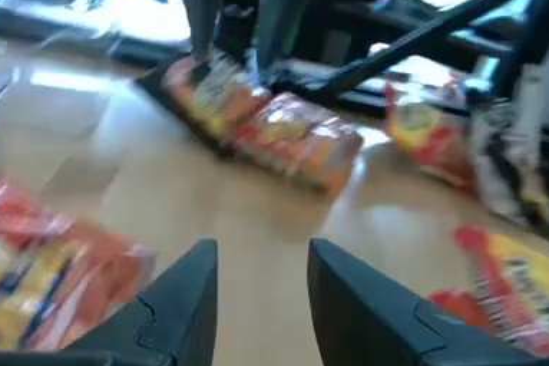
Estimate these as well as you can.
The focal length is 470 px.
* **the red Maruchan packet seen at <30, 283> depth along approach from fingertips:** 3.9in
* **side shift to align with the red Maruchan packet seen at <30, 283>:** left by 4.0in
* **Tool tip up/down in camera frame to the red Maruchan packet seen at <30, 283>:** down
